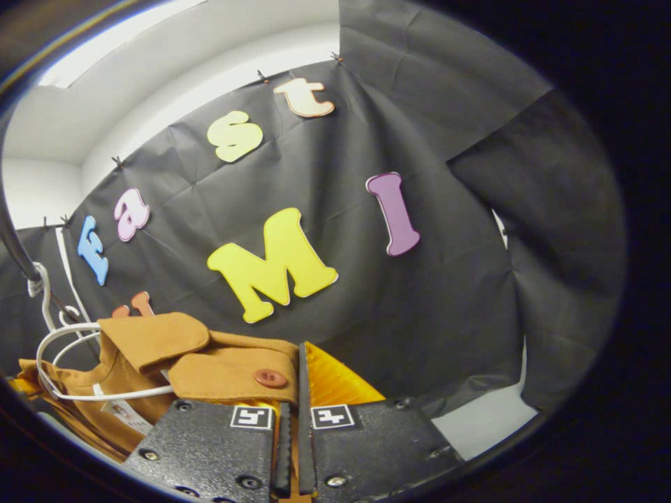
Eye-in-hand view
From where the picture was taken, point <304, 112> is about 0.700 m away.
The distance between the lens and point <328, 334> is 0.677 m.
Along the camera's viewing axis, point <453, 298> is 0.726 m out.
The camera sees point <368, 299> at a depth of 0.696 m.
The distance from the camera to point <286, 170> is 0.699 m.
By my estimate, point <299, 186> is 0.694 m from the camera.
Point <308, 266> appears at a camera distance of 0.681 m.
The estimated distance from point <304, 112> to point <368, 299> is 0.803 m.
